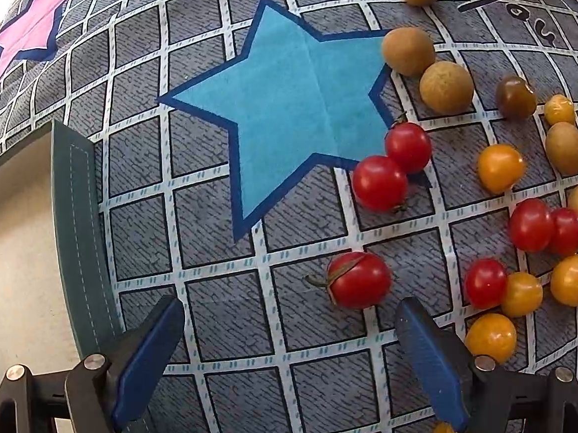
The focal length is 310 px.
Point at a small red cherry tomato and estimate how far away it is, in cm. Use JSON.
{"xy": [377, 178], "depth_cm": 11.1}
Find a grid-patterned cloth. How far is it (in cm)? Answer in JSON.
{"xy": [289, 409], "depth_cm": 11.7}
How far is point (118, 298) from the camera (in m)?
0.133
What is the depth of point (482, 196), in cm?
12.1
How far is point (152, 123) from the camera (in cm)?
14.6
